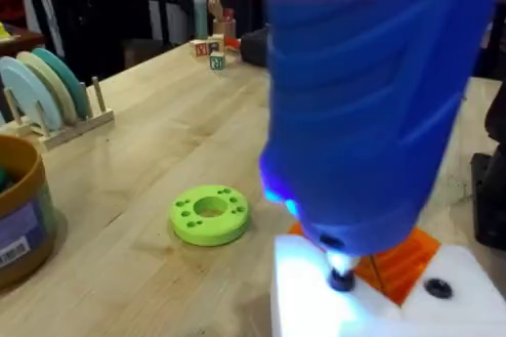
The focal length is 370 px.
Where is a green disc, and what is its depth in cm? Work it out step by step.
Pixel: (208, 214)
Opposite edges: (170, 215), (248, 215)
Span in pixels = 248 - 170 = 78 px
True span ≈ 8.4 cm
Depth = focal length · true span / span in pixels = 370 · 8.4 / 78 = 39.8 cm
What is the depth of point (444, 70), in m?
0.087
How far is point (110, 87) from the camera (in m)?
0.745
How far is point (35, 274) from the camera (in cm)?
35.9
